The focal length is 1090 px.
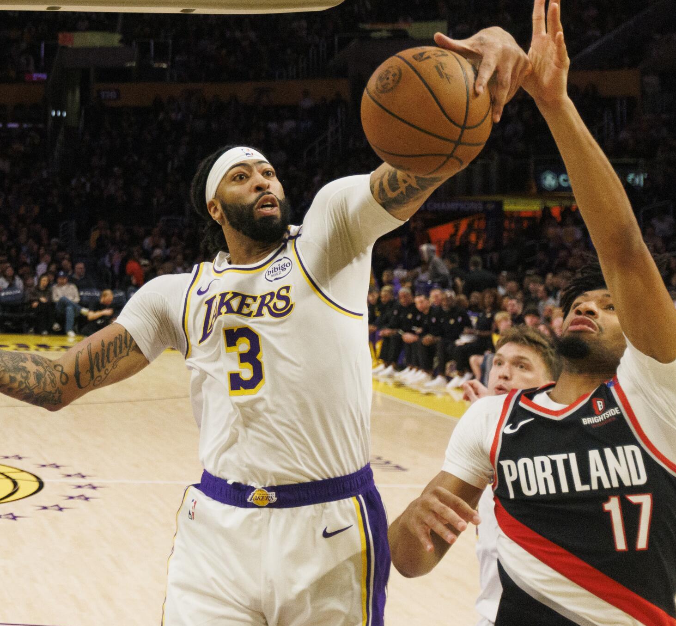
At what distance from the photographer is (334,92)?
25405mm

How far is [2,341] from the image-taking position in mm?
18377

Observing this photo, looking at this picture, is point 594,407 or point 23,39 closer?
point 594,407

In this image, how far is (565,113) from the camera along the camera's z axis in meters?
2.18

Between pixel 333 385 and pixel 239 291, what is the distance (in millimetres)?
428

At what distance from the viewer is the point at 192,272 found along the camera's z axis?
12.0 ft

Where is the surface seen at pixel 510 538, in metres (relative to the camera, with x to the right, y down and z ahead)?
(0.43, 0.56, 2.74)

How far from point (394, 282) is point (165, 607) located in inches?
580

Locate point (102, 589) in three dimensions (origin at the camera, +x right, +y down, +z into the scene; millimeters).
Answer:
(-1381, 1622, 6425)

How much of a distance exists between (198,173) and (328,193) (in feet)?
2.62

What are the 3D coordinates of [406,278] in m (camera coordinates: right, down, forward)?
(1.11, -0.56, 17.62)

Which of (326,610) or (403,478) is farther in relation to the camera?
(403,478)

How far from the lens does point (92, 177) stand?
25.0 metres

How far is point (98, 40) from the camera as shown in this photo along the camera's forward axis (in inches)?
1019

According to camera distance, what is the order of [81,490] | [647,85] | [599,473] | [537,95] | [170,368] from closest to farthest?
[537,95] → [599,473] → [81,490] → [170,368] → [647,85]

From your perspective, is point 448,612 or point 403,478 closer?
point 448,612

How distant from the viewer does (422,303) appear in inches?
568

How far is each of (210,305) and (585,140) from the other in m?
1.51

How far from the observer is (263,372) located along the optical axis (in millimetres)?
3196

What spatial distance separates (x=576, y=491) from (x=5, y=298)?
18559 millimetres

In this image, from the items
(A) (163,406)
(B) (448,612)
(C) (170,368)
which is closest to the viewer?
(B) (448,612)

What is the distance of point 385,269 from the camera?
2185 centimetres

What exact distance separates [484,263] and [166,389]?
8.35m
